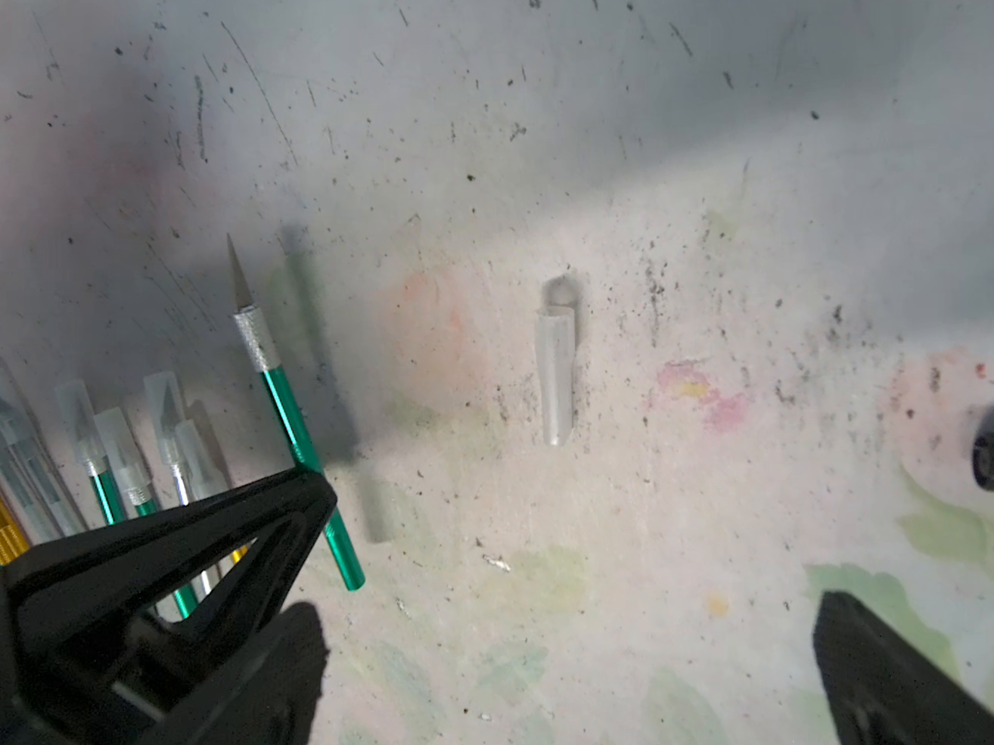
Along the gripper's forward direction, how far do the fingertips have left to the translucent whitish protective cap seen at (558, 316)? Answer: 8.5 centimetres
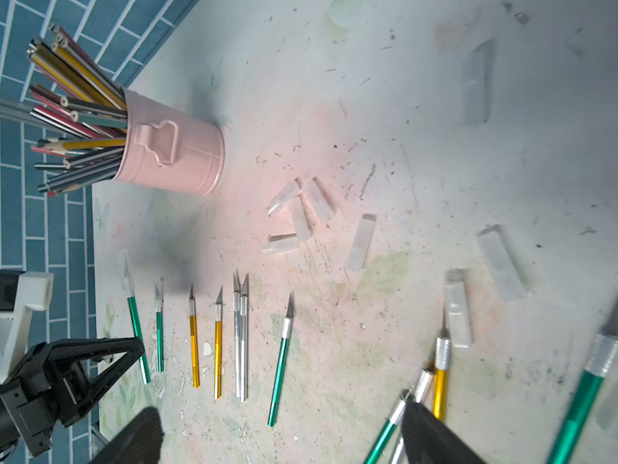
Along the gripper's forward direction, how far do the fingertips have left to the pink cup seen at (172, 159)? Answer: 25.7 centimetres
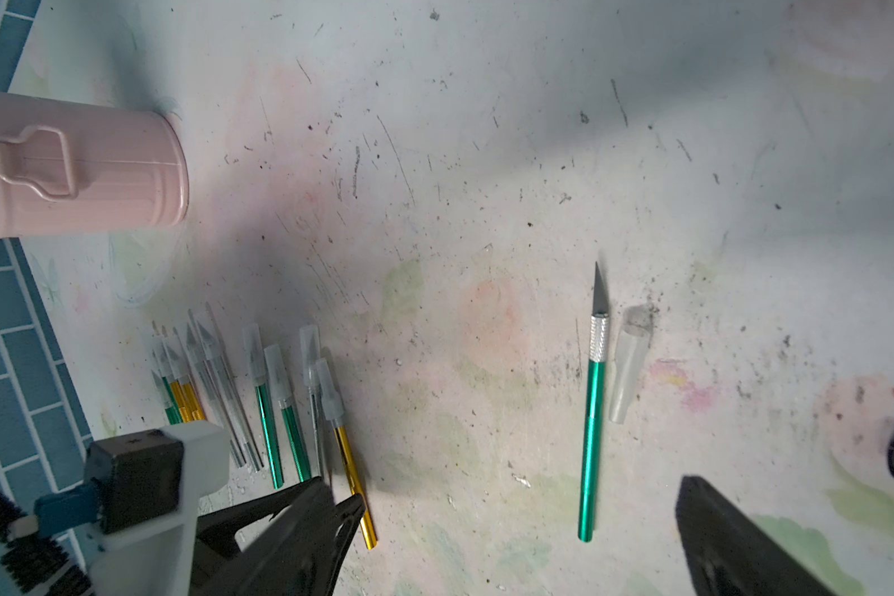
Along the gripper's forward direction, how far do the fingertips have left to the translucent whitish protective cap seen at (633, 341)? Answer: 7.7 centimetres
